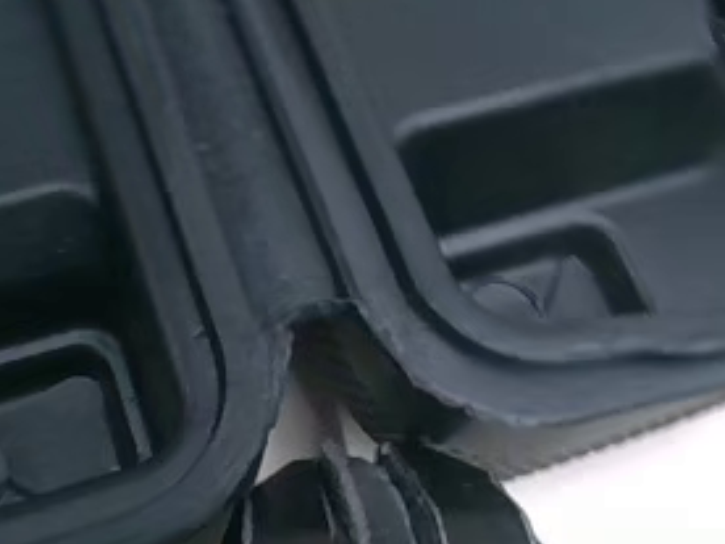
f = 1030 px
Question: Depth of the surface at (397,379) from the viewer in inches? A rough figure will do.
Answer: Around 4 inches

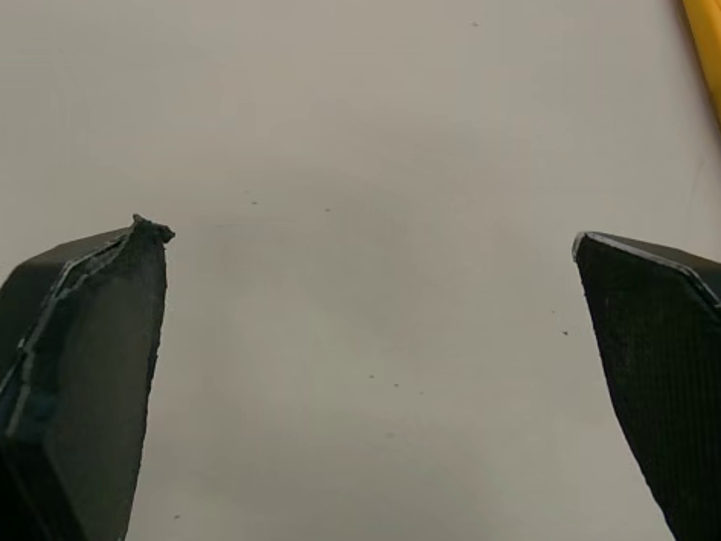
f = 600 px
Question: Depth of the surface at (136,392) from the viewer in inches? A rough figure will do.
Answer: Around 3 inches

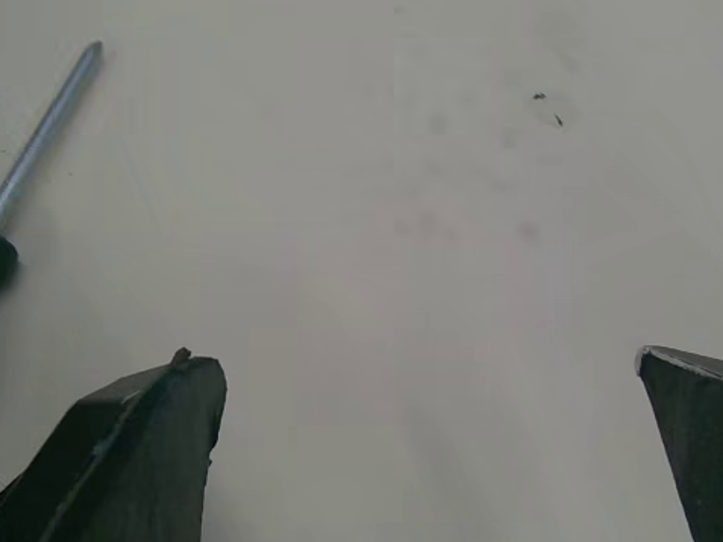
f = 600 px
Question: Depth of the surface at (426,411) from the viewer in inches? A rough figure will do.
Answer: Around 6 inches

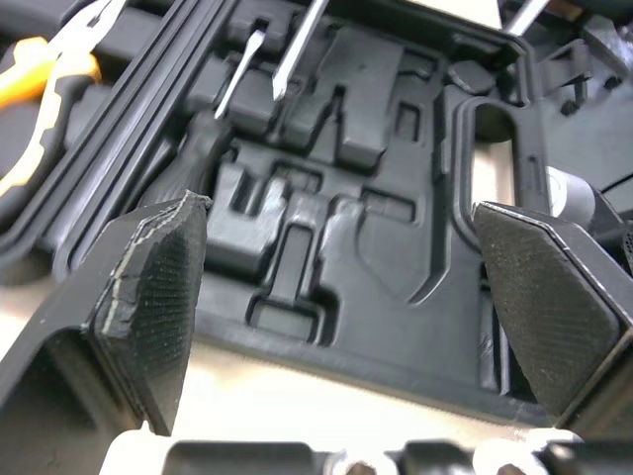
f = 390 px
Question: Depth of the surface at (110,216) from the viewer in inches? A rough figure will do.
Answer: Around 6 inches

